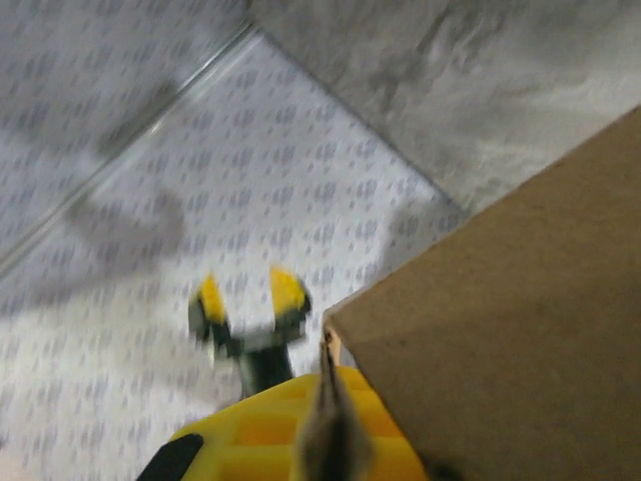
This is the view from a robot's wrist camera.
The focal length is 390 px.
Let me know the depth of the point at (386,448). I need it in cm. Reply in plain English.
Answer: Estimated at 6.1 cm.
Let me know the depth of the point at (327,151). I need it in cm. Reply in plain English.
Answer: 82.4 cm, roughly.
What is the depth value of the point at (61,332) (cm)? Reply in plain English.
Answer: Looks like 75.4 cm.
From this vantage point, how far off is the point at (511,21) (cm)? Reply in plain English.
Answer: Maybe 38.8 cm.
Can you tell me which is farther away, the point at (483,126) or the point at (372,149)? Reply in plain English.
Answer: The point at (372,149), I'd say.
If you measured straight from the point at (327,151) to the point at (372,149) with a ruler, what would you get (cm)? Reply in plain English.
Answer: 9.6 cm
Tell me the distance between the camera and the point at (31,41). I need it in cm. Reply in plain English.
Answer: It's 50.3 cm away.
